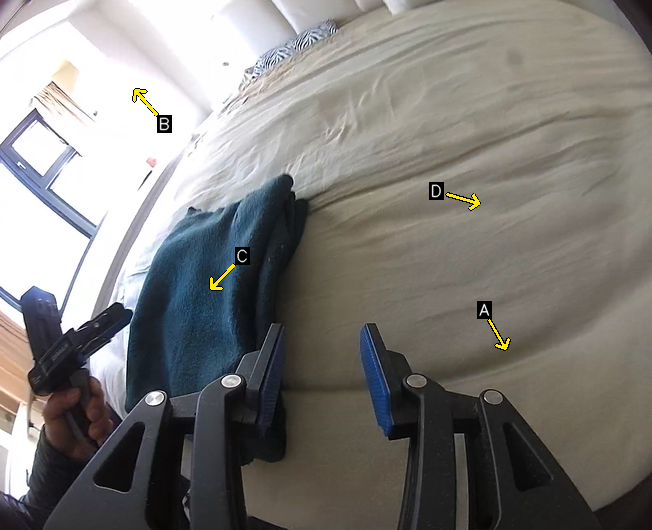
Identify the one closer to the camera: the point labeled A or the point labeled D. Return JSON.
{"answer": "point labeled A"}

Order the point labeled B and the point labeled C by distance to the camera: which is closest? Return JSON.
{"answer": "point labeled C"}

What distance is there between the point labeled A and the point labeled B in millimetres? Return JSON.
{"answer_mm": 2617}

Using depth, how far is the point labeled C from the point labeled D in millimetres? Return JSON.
{"answer_mm": 231}

